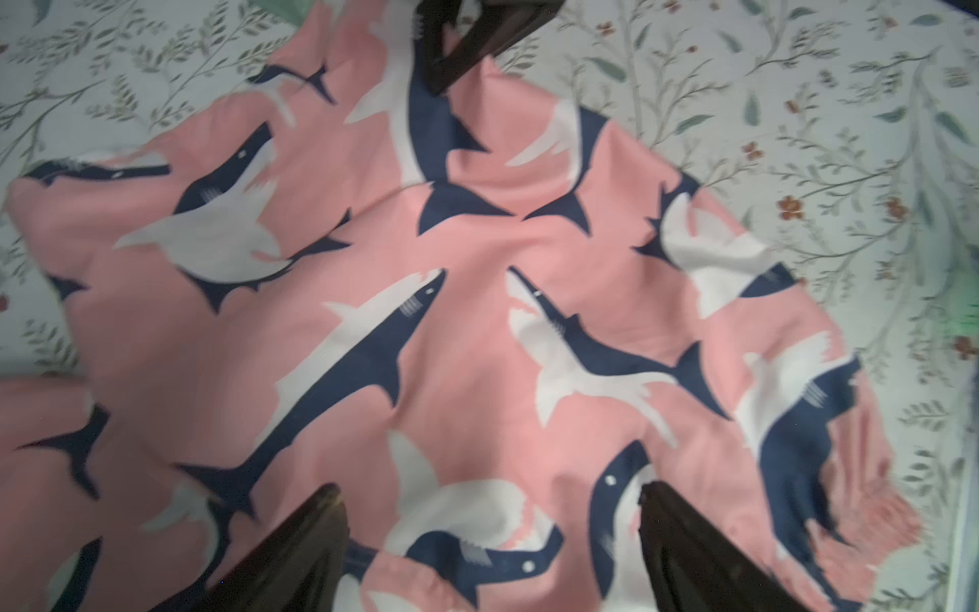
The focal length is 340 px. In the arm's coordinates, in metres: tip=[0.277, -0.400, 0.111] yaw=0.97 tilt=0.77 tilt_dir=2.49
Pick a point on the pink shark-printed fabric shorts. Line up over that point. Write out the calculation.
Pink shark-printed fabric shorts: pixel (395, 291)
Where the gripper would land: (482, 466)
Gap right in the picture ~ -0.047 m
Gap up in the picture ~ 0.081 m
Picture right, in the arm's axes = (cos(yaw), sin(yaw)) = (cos(0.97), sin(0.97)) = (0.565, 0.825)
Picture up, in the arm's axes = (-sin(yaw), cos(yaw)) = (-0.825, 0.565)
Move = gap right * picture right + gap up * picture up = -0.047 * (0.565, 0.825) + 0.081 * (-0.825, 0.565) = (-0.093, 0.007) m
New position = tip + move = (0.277, -0.400) + (-0.093, 0.007) = (0.184, -0.393) m
Distance to move = sqrt((-0.093)**2 + 0.007**2) = 0.093 m
Lined up already (within 0.02 m)? 0.093 >= 0.02, so no
